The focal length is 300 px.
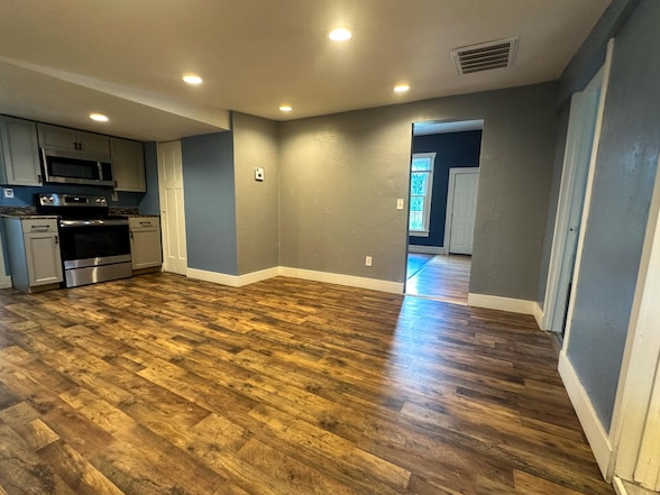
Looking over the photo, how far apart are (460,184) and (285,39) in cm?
577

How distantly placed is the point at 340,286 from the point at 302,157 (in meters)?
1.97

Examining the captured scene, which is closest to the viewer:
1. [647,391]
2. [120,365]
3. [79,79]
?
[647,391]

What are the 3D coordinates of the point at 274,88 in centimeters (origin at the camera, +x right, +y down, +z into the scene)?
(-56, -162, 307)

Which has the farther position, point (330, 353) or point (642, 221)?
point (330, 353)

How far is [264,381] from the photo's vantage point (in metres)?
1.98

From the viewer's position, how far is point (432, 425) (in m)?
1.57

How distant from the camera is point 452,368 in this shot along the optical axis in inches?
83.5

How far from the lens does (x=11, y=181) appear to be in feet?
12.3

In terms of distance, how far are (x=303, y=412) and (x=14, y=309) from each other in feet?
11.6

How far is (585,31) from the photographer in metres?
1.97

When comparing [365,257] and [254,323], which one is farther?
[365,257]

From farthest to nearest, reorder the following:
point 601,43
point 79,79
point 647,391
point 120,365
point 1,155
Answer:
point 1,155, point 79,79, point 120,365, point 601,43, point 647,391

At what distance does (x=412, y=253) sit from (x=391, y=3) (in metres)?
6.13

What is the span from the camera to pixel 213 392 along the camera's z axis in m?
1.86

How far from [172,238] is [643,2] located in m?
5.52

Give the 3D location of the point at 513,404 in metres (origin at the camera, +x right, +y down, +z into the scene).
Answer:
(1.10, 0.94, 1.74)

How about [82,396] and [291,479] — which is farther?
[82,396]

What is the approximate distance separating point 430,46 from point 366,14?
64 cm

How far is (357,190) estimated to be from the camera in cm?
407

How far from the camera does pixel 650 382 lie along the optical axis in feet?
3.78

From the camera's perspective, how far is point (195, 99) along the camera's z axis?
3.40m

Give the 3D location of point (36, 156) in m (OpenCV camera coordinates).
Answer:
(-3.71, -1.15, 3.88)
